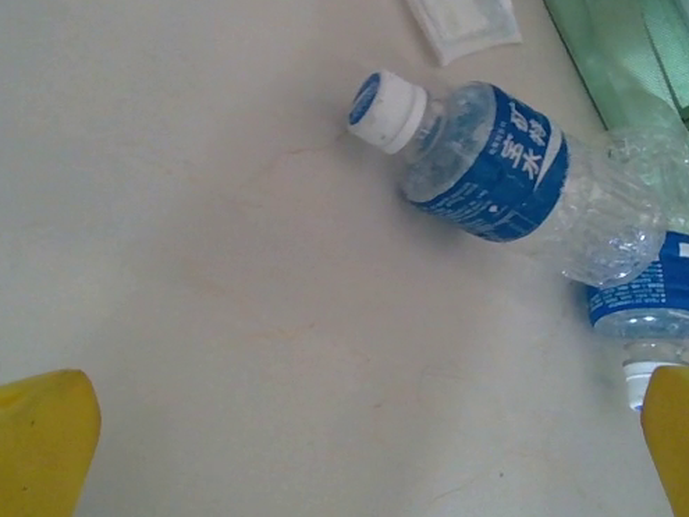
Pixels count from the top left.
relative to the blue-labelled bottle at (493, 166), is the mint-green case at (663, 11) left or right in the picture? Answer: Right
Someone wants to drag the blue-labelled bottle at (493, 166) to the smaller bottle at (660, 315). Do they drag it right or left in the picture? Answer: Right
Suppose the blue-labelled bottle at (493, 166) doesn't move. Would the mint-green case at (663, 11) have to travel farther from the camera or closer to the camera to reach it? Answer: Closer
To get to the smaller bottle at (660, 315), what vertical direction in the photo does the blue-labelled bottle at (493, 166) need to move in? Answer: Down
